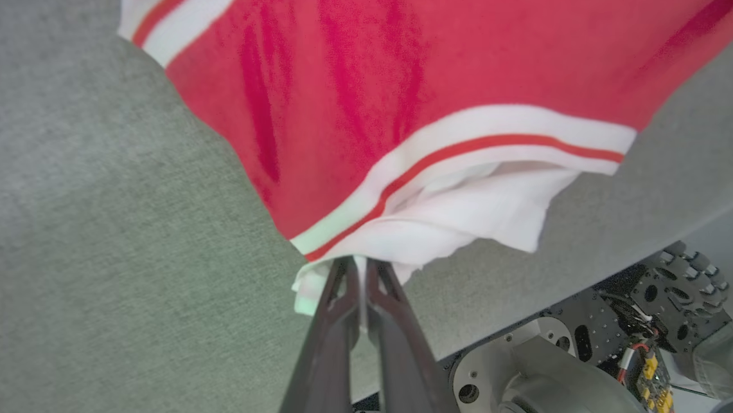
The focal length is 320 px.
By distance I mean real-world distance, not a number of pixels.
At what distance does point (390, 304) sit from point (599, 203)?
0.144m

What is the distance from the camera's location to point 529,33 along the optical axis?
0.117 meters

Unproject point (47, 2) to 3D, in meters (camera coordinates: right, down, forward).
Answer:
(-0.102, -0.065, 0.093)

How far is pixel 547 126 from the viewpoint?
0.419 feet

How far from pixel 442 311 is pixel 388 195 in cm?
8.0

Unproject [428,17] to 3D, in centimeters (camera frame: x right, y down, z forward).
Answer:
(2.1, -6.4, 10.6)

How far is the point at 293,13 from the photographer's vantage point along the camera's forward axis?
94 millimetres

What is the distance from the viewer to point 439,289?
0.515 feet

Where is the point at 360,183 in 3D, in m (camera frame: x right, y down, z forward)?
(-0.003, -0.008, 0.114)

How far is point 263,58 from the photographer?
0.095 metres

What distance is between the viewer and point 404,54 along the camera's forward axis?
107 mm

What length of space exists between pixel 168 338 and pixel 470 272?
0.454ft

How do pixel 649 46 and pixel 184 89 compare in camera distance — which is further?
pixel 649 46

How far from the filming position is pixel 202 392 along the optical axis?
0.137 m

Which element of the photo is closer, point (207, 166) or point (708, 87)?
point (207, 166)

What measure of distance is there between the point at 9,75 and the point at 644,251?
30.4 centimetres

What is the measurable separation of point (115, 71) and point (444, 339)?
0.186 meters

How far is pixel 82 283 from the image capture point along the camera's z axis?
0.114m

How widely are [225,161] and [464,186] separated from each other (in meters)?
0.089

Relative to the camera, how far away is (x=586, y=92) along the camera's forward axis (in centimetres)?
13.0

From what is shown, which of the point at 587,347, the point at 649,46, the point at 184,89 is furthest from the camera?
the point at 587,347

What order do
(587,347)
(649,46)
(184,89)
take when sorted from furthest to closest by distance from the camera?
(587,347)
(649,46)
(184,89)
